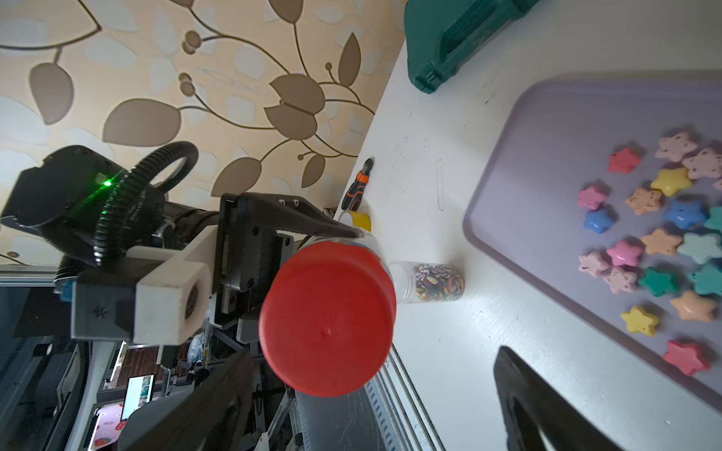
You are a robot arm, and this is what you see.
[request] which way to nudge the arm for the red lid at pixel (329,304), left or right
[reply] The red lid at pixel (329,304)? left.
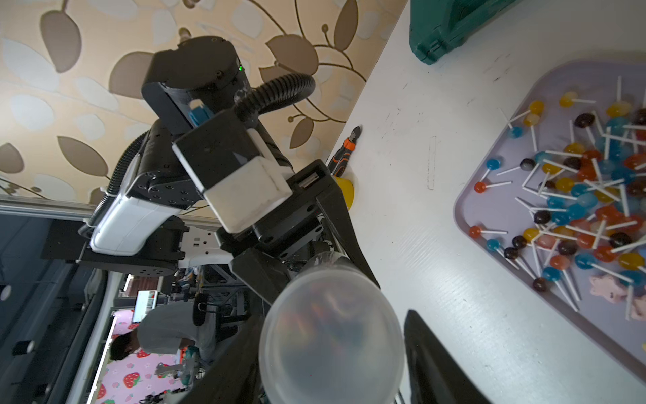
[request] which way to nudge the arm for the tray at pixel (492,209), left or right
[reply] The tray at pixel (492,209)? right.
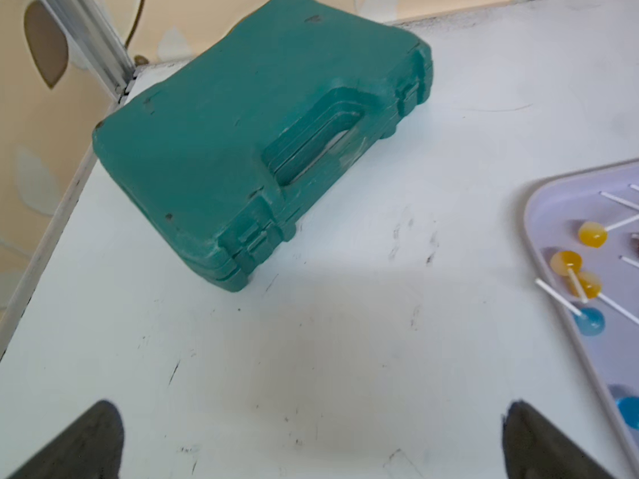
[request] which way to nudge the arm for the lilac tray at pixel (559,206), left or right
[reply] The lilac tray at pixel (559,206)? right.
